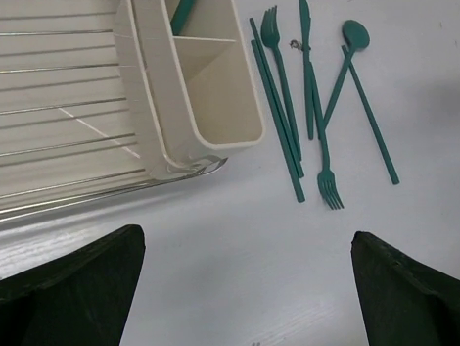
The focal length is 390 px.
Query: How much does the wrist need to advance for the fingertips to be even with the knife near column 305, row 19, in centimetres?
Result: 37.8 cm
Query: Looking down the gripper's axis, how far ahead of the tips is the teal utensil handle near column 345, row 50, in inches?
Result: 14.4 in
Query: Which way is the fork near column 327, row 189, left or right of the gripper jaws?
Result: right
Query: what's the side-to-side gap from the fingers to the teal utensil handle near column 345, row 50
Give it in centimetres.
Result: right 10.8 cm
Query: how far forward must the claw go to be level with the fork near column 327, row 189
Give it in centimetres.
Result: 20.4 cm
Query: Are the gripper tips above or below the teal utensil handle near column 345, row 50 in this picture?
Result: below
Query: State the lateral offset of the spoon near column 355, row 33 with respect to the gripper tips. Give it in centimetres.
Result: right 12.4 cm
